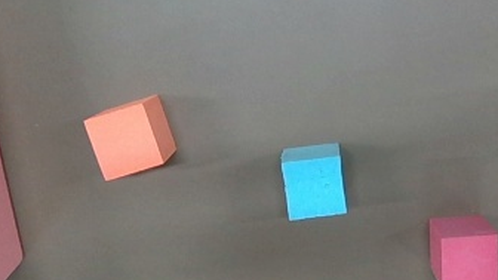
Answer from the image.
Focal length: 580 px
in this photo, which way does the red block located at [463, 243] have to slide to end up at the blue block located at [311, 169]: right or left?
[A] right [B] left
[B]
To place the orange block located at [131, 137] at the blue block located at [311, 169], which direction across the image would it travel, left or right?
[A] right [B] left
[A]
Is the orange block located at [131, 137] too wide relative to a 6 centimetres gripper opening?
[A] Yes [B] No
[A]
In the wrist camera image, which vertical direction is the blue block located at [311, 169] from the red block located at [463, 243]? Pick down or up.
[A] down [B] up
[B]
